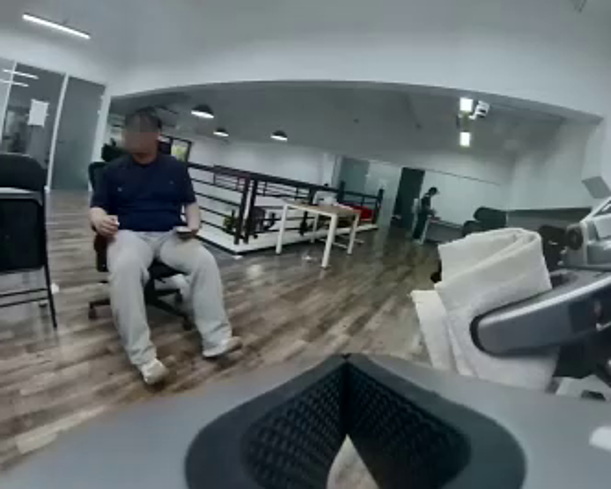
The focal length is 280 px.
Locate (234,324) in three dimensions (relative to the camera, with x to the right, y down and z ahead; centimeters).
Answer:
(-51.6, 57.9, 199.6)

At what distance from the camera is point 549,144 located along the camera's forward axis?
3.349m

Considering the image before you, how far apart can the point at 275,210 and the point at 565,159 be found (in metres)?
4.227

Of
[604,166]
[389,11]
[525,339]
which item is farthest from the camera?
[389,11]

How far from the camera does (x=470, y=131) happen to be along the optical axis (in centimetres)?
458.5

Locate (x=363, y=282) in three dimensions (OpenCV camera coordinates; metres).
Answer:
(0.686, 0.459, 3.276)

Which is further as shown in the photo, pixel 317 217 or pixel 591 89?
pixel 317 217

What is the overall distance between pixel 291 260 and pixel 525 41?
11.595 ft

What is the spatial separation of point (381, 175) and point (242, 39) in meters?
3.348

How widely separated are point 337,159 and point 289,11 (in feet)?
8.791

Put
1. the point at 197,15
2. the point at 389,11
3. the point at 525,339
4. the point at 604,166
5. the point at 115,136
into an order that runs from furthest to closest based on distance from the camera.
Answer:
1. the point at 115,136
2. the point at 197,15
3. the point at 389,11
4. the point at 604,166
5. the point at 525,339

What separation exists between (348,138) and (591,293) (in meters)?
5.256

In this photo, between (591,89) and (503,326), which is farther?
(591,89)

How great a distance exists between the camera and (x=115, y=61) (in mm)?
4300

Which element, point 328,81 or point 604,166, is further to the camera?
point 328,81

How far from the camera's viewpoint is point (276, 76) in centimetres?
295.7

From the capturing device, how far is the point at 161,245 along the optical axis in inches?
62.32

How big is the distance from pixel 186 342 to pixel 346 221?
354.1 cm

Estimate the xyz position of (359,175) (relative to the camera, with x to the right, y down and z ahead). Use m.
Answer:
(1.010, -1.309, 5.075)

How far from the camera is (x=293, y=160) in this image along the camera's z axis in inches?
199.21

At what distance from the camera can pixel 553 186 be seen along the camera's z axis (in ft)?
9.706

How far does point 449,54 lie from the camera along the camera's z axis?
2.003 meters

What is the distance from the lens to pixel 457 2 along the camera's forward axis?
186.5 centimetres
